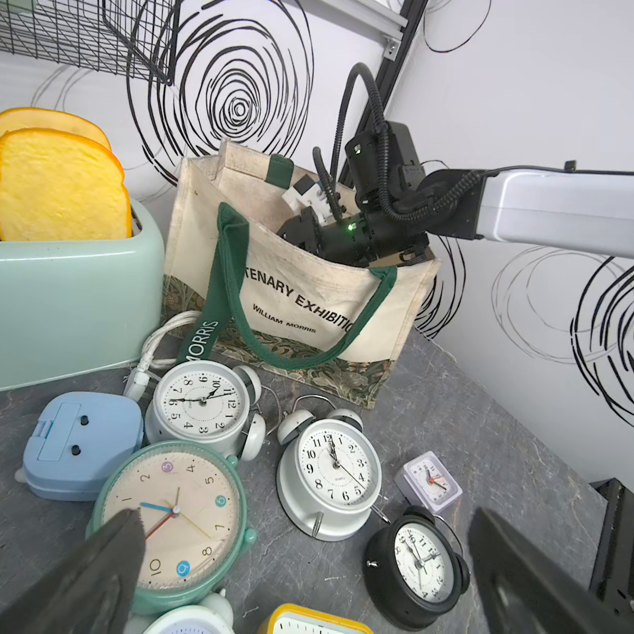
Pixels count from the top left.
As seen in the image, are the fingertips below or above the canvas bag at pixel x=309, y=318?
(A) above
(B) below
B
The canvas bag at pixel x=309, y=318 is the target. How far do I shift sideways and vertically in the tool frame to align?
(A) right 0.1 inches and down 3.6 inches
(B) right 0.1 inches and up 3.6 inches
A
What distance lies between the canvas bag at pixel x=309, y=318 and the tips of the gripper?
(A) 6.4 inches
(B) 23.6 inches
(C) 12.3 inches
C
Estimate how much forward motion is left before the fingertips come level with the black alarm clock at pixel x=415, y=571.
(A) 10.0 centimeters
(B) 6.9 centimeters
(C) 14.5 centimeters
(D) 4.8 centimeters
C
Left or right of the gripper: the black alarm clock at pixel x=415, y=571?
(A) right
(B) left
A
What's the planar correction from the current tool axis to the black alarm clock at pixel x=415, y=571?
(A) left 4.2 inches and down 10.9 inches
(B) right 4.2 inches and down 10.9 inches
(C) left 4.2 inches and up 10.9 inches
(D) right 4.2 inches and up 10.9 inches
B
